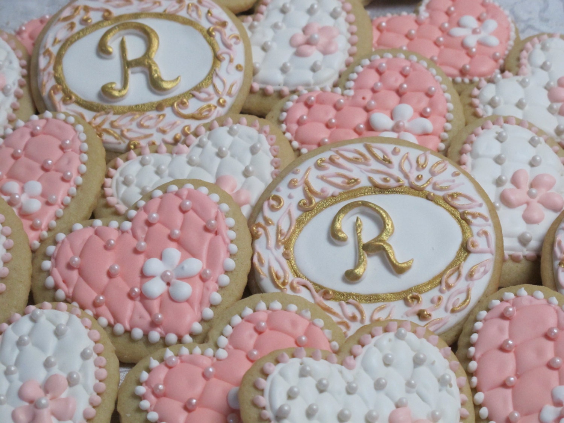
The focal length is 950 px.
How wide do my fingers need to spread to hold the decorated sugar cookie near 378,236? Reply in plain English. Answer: To grasp the decorated sugar cookie near 378,236, the gripper must open about 8.8 cm.
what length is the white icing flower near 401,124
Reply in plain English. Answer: The longest side of the white icing flower near 401,124 is approximately 2.4 cm.
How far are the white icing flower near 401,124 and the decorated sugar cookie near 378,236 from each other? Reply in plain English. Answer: Taking depth into account, the white icing flower near 401,124 and the decorated sugar cookie near 378,236 are 5.4 cm apart.
